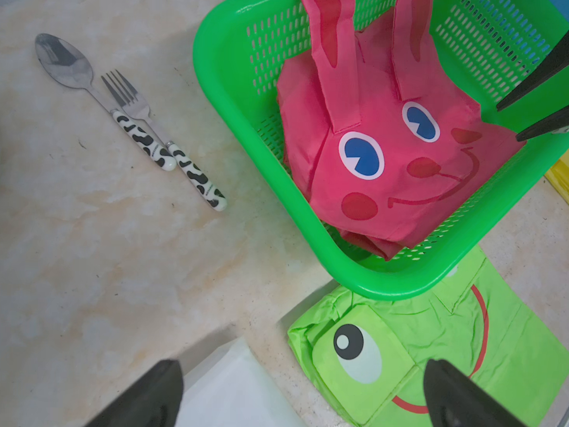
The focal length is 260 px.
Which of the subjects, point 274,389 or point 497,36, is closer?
point 274,389

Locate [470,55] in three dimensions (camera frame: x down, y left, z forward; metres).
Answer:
(-0.188, -0.237, 0.326)

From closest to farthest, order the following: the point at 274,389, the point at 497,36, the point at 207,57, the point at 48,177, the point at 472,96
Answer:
the point at 207,57 < the point at 274,389 < the point at 48,177 < the point at 497,36 < the point at 472,96

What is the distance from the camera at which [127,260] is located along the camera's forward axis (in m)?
0.244

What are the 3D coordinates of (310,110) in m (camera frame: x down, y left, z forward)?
(-0.096, -0.028, 0.263)

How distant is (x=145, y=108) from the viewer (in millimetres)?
279

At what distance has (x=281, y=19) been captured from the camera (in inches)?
9.20

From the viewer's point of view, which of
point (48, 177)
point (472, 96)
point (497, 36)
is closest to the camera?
point (48, 177)

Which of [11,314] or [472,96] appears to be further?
[472,96]

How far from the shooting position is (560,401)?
0.260 meters

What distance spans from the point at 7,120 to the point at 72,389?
9.53 inches

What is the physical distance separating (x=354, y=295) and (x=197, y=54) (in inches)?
8.84

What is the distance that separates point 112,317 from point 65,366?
0.046 meters

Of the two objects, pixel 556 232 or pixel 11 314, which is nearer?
pixel 11 314

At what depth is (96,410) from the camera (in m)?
0.211

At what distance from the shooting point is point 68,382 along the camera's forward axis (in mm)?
214

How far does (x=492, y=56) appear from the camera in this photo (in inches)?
12.20

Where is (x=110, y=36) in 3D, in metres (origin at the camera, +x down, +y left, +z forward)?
(-0.185, 0.193, 0.305)

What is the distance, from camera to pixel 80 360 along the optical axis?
21.9 cm

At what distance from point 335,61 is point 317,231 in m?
0.168

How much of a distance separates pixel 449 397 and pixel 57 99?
380 millimetres

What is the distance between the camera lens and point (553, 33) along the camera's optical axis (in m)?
0.265

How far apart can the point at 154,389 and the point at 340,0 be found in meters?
0.279
